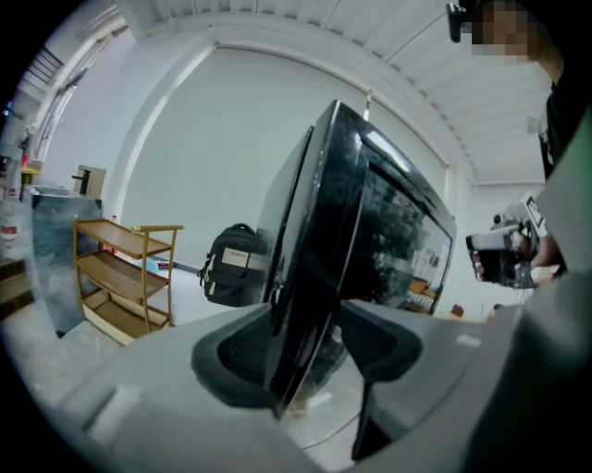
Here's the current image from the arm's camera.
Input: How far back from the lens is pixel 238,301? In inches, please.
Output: Pixel 238,301 sits about 27.6 in away.
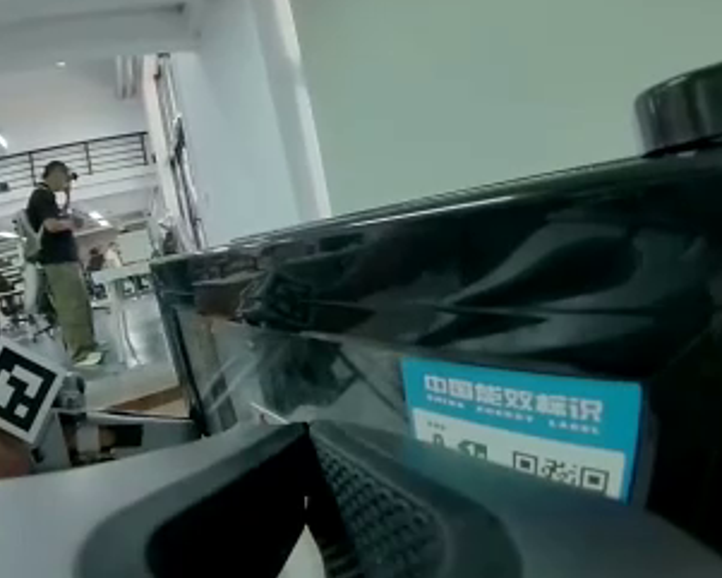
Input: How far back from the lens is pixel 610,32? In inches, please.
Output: Pixel 610,32 sits about 25.0 in away.
